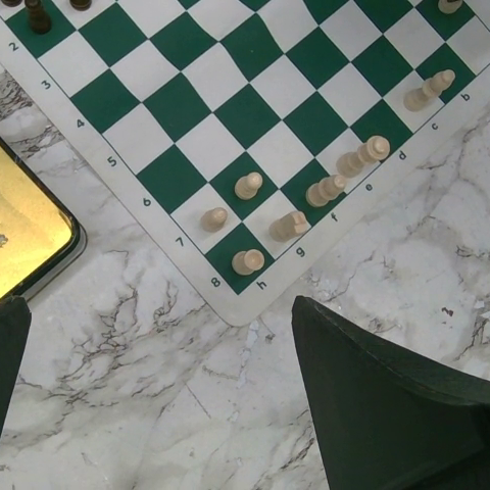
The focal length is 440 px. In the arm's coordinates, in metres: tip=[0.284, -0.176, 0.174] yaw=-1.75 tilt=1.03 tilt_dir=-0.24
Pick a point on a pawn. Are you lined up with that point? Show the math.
Pawn: pixel (325, 191)
Going straight down, the gripper lands at: (147, 313)
Error right in the picture ≈ 0.118 m
Error up in the picture ≈ 0.079 m
Picture right, in the arm's axes = (cos(yaw), sin(yaw)) = (cos(-1.75), sin(-1.75)) = (-0.178, -0.984)
Picture up, in the arm's axes = (-sin(yaw), cos(yaw)) = (0.984, -0.178)
Move = error right * picture right + error up * picture up = 0.118 * (-0.178, -0.984) + 0.079 * (0.984, -0.178) = (0.057, -0.130) m
New position = tip + move = (0.284, -0.176) + (0.057, -0.130) = (0.341, -0.306) m
Distance to move = sqrt(0.057^2 + (-0.130)^2) = 0.142 m
Lined up (within 0.02 m)? 0.142 >= 0.02, so no
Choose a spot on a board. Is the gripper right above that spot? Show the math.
Board: pixel (196, 92)
Going straight down, the gripper lands at: (147, 313)
Error right in the picture ≈ 0.035 m
Error up in the picture ≈ 0.159 m
Picture right, in the arm's axes = (cos(yaw), sin(yaw)) = (cos(-1.75), sin(-1.75)) = (-0.178, -0.984)
Picture up, in the arm's axes = (-sin(yaw), cos(yaw)) = (0.984, -0.178)
Move = error right * picture right + error up * picture up = 0.035 * (-0.178, -0.984) + 0.159 * (0.984, -0.178) = (0.150, -0.063) m
New position = tip + move = (0.284, -0.176) + (0.150, -0.063) = (0.434, -0.239) m
Distance to move = sqrt(0.150^2 + (-0.063)^2) = 0.163 m
Lined up (within 0.02 m)? 0.163 >= 0.02, so no
